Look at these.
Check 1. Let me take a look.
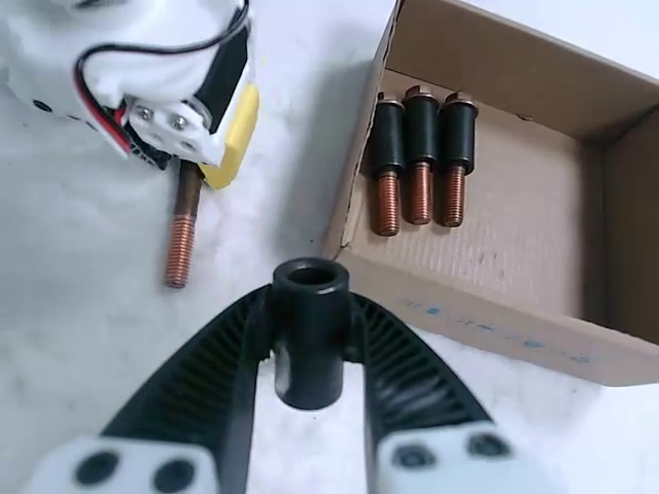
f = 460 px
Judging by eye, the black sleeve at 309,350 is 118 millimeters from the camera.
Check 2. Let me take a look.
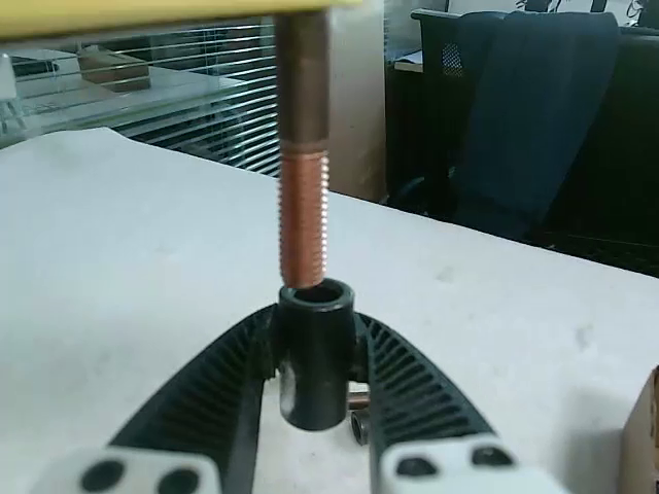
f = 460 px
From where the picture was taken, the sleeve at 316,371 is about 117 millimeters away.
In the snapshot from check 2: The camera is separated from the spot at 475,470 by 74 millimeters.
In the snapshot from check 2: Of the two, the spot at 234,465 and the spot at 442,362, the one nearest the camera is the spot at 234,465.
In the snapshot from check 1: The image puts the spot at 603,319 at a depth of 220 millimeters.
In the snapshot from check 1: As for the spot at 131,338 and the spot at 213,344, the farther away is the spot at 131,338.
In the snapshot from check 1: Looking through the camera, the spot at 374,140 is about 221 millimeters away.
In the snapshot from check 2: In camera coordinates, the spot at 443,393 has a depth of 95 millimeters.
